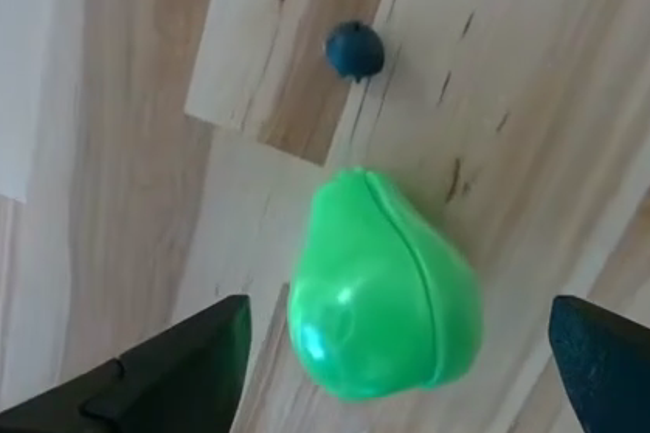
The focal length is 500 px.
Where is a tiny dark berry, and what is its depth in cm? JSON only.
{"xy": [354, 51], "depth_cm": 12.7}
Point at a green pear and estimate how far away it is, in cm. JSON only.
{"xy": [382, 292], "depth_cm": 11.5}
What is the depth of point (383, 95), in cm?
14.0
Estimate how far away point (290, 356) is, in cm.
17.1
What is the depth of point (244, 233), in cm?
15.8
